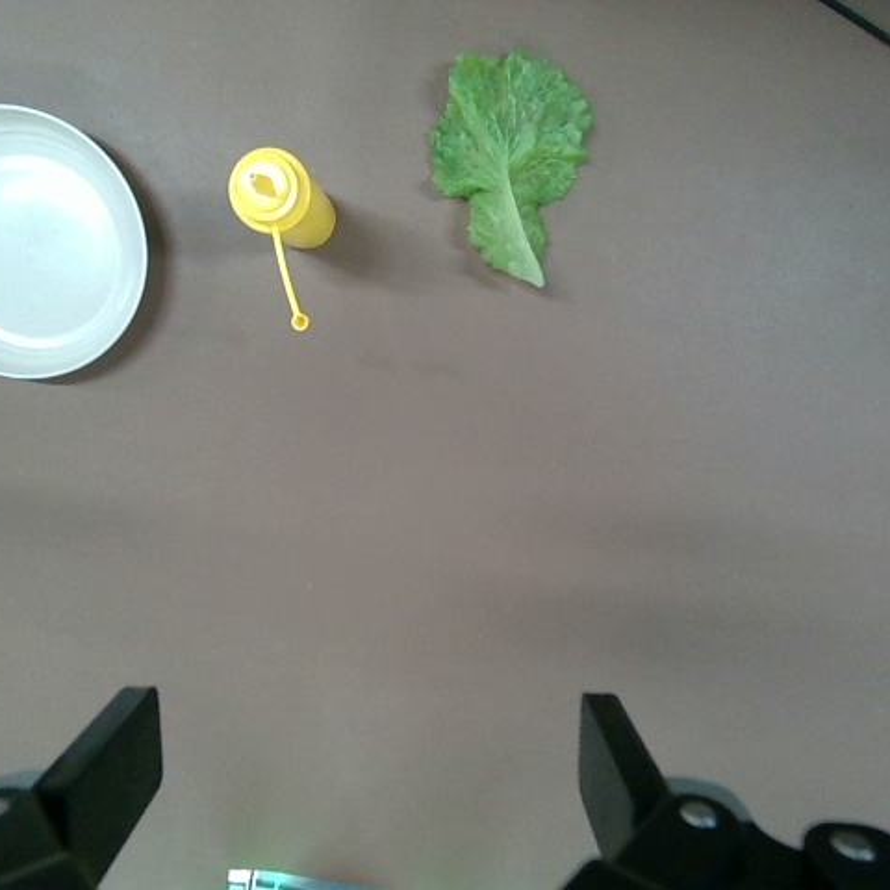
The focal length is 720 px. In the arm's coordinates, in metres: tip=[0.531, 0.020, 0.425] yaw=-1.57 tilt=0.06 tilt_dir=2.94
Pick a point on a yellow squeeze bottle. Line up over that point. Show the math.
Yellow squeeze bottle: at (277, 199)
Spot straight below the gripper: (411, 430)
Offset right in the picture: about -0.072 m
Offset up in the picture: about 0.157 m
Picture right, in the arm's axes = (cos(yaw), sin(yaw)) = (cos(-1.57), sin(-1.57)) = (0.001, -1.000)
Picture up, in the arm's axes = (-sin(yaw), cos(yaw)) = (1.000, 0.001)
Move = offset right * picture right + offset up * picture up = -0.072 * (0.001, -1.000) + 0.157 * (1.000, 0.001) = (0.157, 0.072) m
New position = tip + move = (0.531, 0.020) + (0.157, 0.072) = (0.688, 0.092) m
Length of the move = sqrt(0.157^2 + 0.072^2) = 0.173 m
Lined up already (within 0.02 m)? 0.173 >= 0.02, so no
